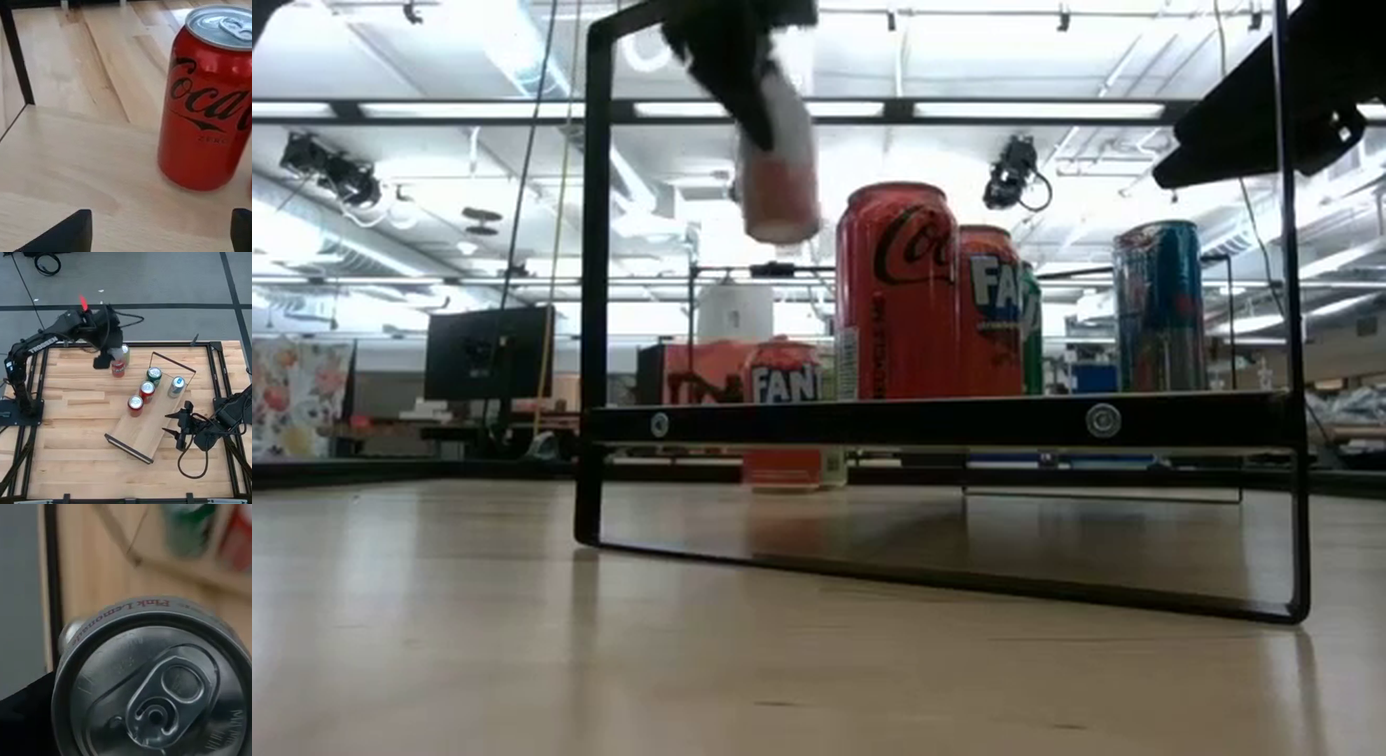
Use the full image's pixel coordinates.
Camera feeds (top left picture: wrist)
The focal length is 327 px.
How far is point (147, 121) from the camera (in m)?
0.382
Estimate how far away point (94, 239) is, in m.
0.227
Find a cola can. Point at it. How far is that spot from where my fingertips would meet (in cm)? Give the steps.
Where the fingertips would meet: at (167, 221), depth ~ 10.9 cm
Cola can: at (218, 97), depth ~ 18.9 cm
Forward = object depth - fingertip depth = 18.9 - 10.9 = 8.0 cm
Right of the fingertips ~ 3.7 cm
Down from the fingertips ~ -5.8 cm
Straight-line distance = sqrt(forward**2 + right**2 + down**2) = sqrt(8.0**2 + 3.7**2 + (-5.8)**2) = 10.6 cm
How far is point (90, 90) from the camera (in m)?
0.417
